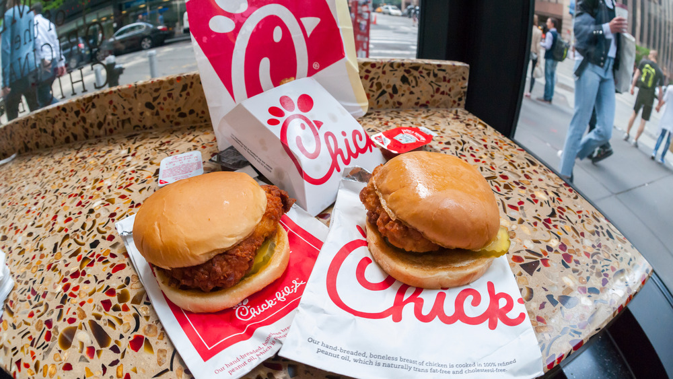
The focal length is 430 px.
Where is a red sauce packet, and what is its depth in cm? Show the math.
Pixel: (403, 139)
Endpoints: (375, 142), (435, 134)
Size in the image = sqrt((435 - 375)^2 + (142 - 134)^2) = 61 px
True size ≈ 6.4 cm
Distance from the camera = focal length * true size / size in the image = 430 * 6.4 / 61 = 45.1 cm
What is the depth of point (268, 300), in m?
0.306
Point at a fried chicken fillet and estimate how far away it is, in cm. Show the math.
Pixel: (235, 255)
Endpoints: (182, 289), (293, 200)
Size in the image = sqrt((293 - 182)^2 + (289 - 200)^2) = 142 px
True size ≈ 9.8 cm
Distance from the camera = focal length * true size / size in the image = 430 * 9.8 / 142 = 29.7 cm
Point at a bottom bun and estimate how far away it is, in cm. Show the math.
Pixel: (235, 291)
Endpoints: (174, 303), (289, 259)
Size in the image = sqrt((289 - 174)^2 + (303 - 259)^2) = 123 px
True size ≈ 8.5 cm
Distance from the camera = focal length * true size / size in the image = 430 * 8.5 / 123 = 29.7 cm
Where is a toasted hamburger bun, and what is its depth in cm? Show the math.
Pixel: (206, 233)
Endpoints: (136, 219), (288, 252)
Size in the image = sqrt((288 - 136)^2 + (252 - 219)^2) = 156 px
True size ≈ 10.8 cm
Distance from the camera = focal length * true size / size in the image = 430 * 10.8 / 156 = 29.8 cm
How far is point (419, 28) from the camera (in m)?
0.654
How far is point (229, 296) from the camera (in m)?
0.296
